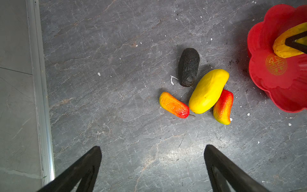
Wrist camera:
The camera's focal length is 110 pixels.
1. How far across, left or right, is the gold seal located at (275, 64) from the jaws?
Right: 34.5cm.
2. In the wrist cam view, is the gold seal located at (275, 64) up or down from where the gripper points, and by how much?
Up: 1.8cm.
